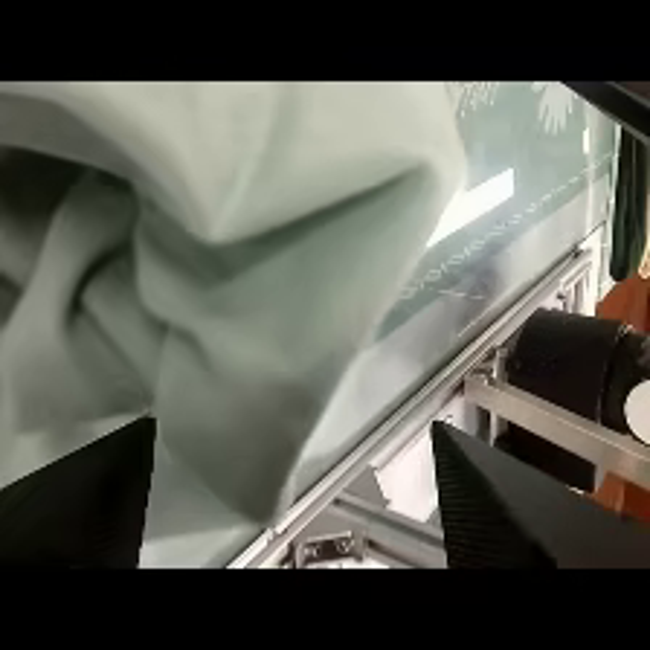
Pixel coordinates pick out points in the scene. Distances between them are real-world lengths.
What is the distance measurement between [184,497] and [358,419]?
14.1cm

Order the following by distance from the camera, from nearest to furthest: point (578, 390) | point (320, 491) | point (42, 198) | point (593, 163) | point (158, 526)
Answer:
point (42, 198) → point (158, 526) → point (320, 491) → point (578, 390) → point (593, 163)

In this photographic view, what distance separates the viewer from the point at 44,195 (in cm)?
22.5

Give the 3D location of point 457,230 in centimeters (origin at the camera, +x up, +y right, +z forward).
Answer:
(7.2, 10.4, 47.2)

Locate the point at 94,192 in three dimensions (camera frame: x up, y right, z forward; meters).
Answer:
(0.049, -0.071, 0.238)

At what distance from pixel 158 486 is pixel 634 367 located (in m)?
0.385

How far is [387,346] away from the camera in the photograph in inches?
16.67

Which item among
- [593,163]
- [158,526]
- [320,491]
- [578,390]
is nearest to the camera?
[158,526]

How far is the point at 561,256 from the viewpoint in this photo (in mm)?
665

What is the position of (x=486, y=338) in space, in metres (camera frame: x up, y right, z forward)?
(-0.001, 0.140, 0.535)

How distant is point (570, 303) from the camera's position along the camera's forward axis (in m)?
0.692

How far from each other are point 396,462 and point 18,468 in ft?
0.827

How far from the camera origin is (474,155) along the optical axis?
0.474 m

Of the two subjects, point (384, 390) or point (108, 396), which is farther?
point (384, 390)

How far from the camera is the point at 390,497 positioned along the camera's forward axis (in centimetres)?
42.8

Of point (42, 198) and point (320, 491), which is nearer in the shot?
point (42, 198)

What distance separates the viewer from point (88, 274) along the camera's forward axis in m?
0.243

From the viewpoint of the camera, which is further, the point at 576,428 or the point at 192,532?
the point at 576,428

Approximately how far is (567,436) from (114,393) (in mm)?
308

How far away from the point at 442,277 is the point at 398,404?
91 mm

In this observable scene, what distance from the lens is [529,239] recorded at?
1.927ft

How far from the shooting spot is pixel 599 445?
0.430 metres
